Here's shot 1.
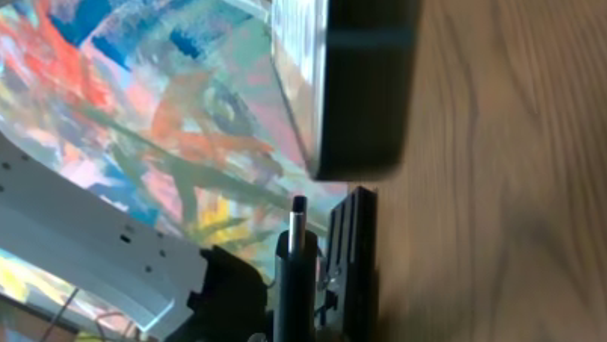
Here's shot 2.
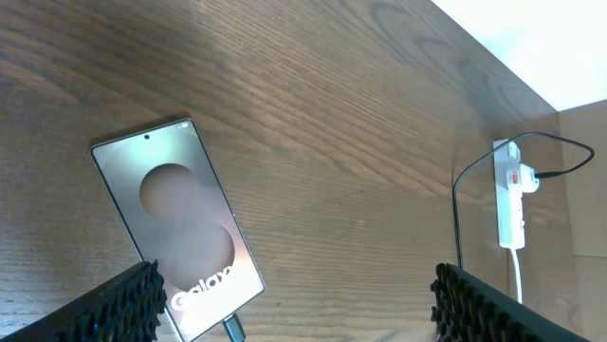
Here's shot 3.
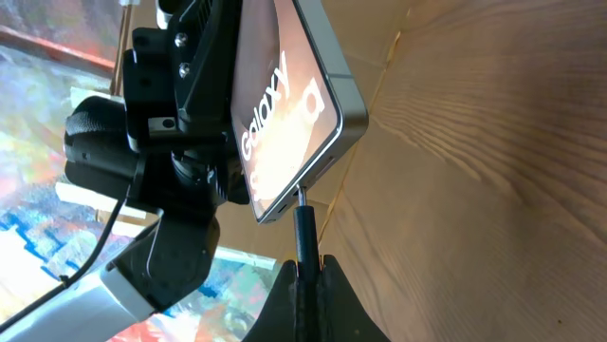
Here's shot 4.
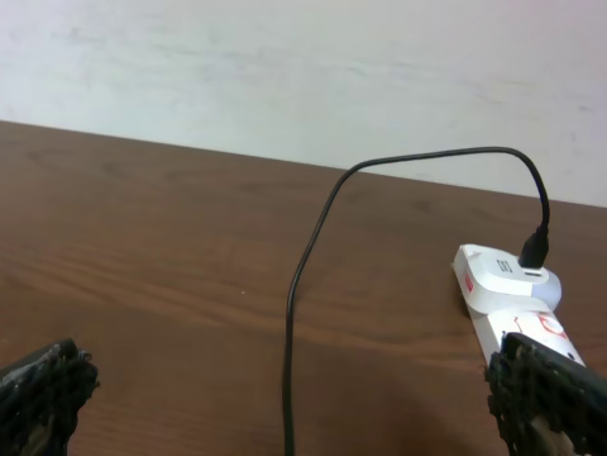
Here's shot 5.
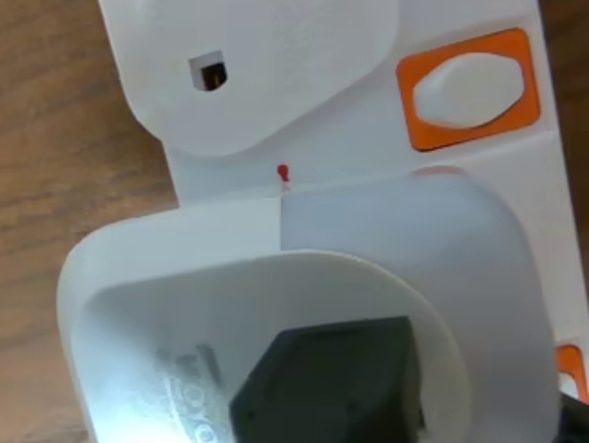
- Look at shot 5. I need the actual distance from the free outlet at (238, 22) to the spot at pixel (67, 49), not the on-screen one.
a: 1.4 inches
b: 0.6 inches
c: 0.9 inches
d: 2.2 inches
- d
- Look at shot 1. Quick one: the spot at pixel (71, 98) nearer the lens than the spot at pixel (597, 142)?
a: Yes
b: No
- b
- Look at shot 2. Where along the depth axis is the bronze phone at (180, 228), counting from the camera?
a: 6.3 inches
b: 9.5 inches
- b
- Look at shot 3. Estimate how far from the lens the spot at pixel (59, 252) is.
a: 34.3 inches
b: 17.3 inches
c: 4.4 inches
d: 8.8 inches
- a
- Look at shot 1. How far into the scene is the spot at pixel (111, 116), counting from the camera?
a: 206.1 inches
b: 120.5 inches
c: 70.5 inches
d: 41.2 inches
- d
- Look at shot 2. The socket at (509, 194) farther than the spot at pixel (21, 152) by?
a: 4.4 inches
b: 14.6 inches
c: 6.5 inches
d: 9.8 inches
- b
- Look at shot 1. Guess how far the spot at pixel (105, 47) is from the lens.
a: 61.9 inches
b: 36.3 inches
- b
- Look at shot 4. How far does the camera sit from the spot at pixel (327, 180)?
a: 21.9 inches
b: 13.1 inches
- a
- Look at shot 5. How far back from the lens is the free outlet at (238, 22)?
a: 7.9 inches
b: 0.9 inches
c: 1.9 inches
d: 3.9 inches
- d
